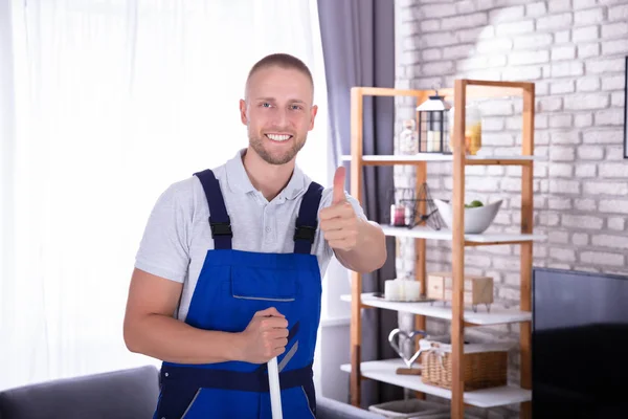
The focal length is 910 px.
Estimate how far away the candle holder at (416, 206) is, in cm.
473.8
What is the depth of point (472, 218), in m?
4.094
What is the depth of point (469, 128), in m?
4.203
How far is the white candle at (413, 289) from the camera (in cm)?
453.1
